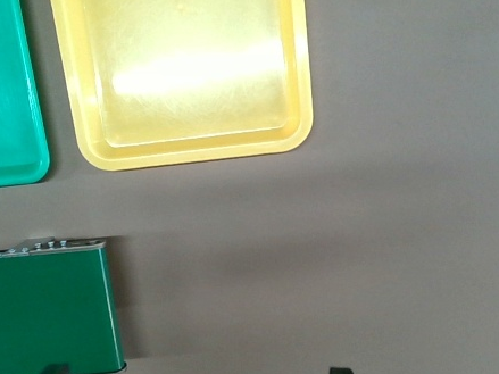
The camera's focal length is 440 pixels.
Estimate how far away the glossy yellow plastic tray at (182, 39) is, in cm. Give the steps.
Real span ≈ 26.5 cm
Edges: (62, 58), (306, 39)
Span in the image = √((306 - 62)² + (58 - 39)²) = 245 px
Distance from the camera = focal length × real span / span in the image = 440 × 26.5 / 245 = 47.6 cm
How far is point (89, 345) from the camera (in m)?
0.51
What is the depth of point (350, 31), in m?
0.48
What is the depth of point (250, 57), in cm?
49.4
